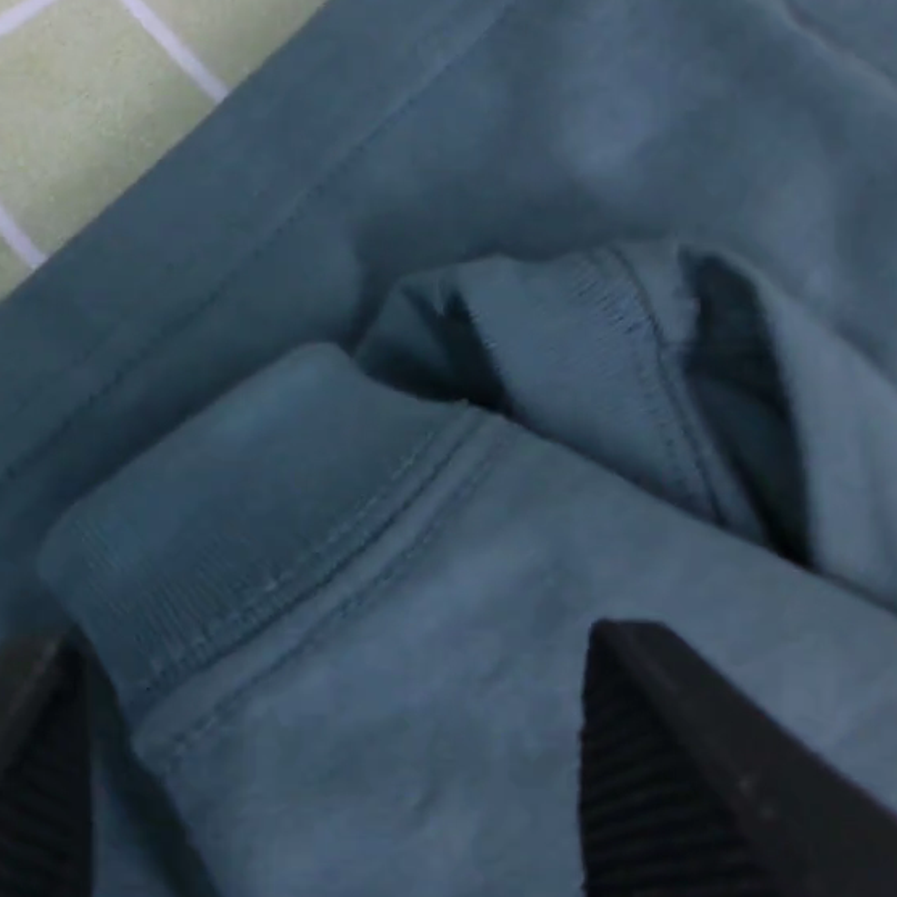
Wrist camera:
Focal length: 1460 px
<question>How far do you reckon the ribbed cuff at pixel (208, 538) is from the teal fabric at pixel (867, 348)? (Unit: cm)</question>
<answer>about 10.2 centimeters</answer>
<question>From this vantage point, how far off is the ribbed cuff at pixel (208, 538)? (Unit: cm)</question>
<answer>about 17.9 centimeters</answer>
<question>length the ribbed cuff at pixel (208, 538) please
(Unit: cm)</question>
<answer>about 5.0 centimeters</answer>
